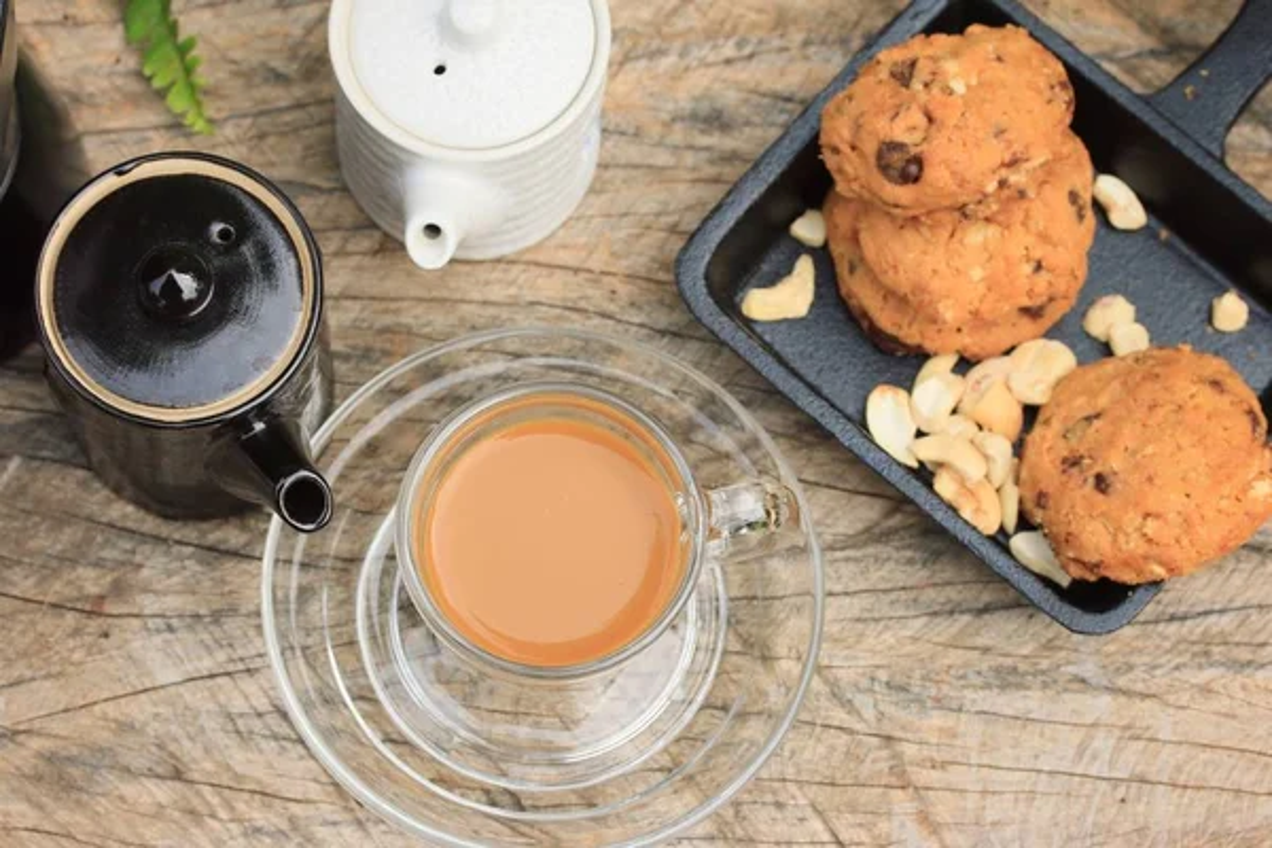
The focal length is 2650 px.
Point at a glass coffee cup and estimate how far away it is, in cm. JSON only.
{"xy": [548, 548], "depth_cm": 61.7}
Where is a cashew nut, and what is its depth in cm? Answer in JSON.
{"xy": [891, 422], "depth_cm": 67.4}
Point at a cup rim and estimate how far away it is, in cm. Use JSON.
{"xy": [439, 617], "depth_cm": 61.1}
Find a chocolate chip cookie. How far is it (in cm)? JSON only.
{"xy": [946, 119], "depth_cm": 63.3}
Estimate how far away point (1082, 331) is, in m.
0.689
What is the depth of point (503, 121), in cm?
61.7
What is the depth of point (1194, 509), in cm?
63.6
